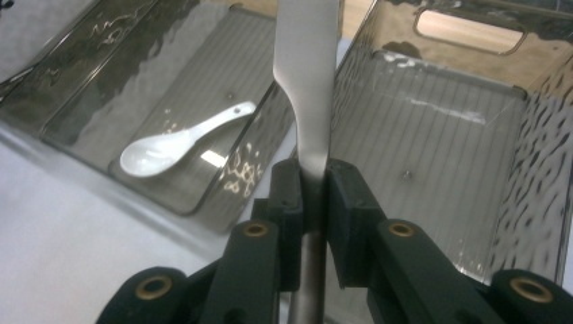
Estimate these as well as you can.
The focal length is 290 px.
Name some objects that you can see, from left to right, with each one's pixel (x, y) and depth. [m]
white spoon: [150, 155]; 0.271 m
clear plastic tray: [177, 69]; 0.329 m
clear plastic tray: [470, 147]; 0.258 m

